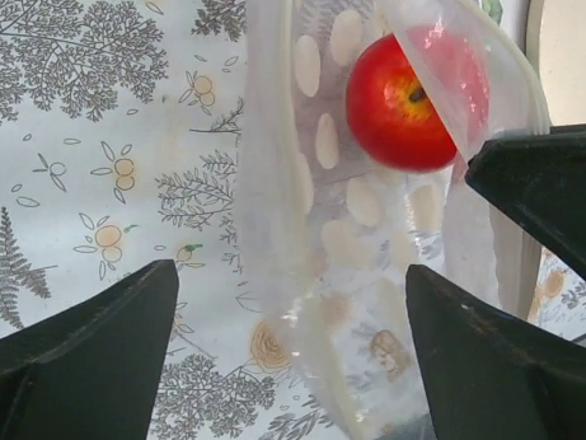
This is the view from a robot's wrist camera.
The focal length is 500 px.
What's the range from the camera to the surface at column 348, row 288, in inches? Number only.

13.6

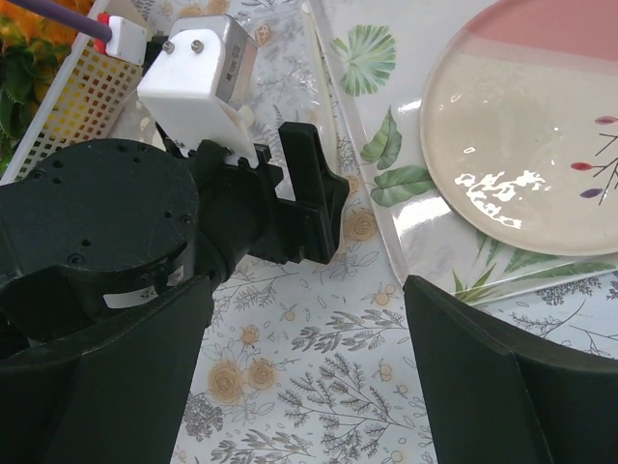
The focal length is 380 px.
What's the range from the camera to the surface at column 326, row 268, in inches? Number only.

13.8

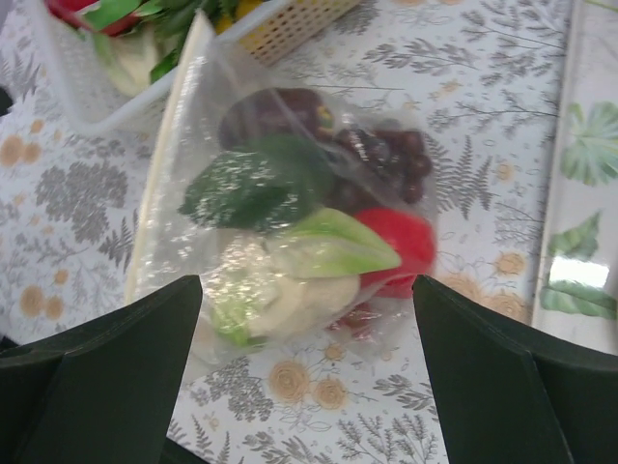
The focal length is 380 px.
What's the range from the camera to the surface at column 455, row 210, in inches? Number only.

13.4

